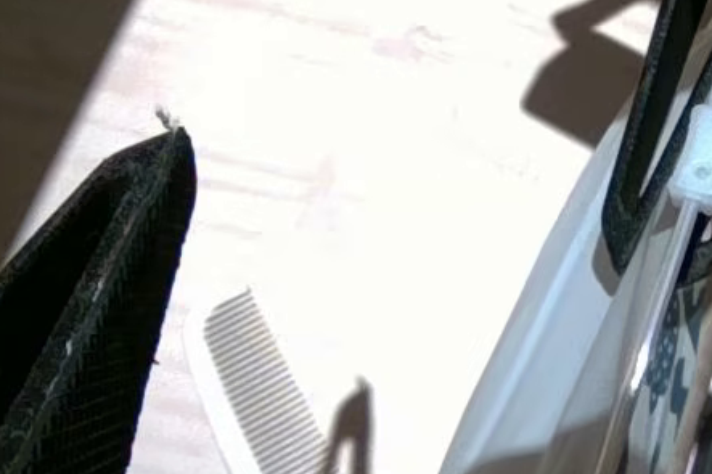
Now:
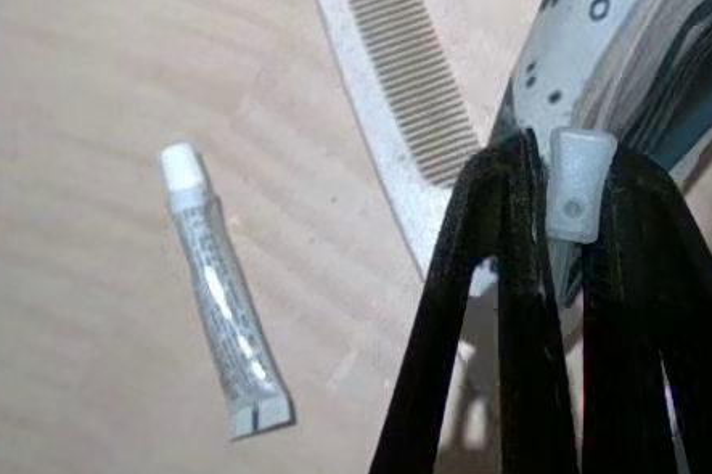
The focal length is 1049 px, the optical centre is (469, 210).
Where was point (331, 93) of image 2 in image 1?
out of view
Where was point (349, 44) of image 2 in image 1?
out of view
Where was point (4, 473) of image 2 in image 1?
out of view
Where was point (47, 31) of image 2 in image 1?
out of view
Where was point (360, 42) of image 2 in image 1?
out of view
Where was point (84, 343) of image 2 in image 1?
out of view
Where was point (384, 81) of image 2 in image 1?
out of view
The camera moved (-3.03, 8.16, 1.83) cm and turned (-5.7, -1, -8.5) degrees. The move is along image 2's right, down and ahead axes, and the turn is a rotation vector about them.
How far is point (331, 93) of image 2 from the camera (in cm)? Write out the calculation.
Same point in image 1: out of view, so can't triangulate
Depth by eye: about 27.1 cm
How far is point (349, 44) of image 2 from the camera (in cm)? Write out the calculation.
Same point in image 1: out of view, so can't triangulate
Depth by eye: about 27.2 cm
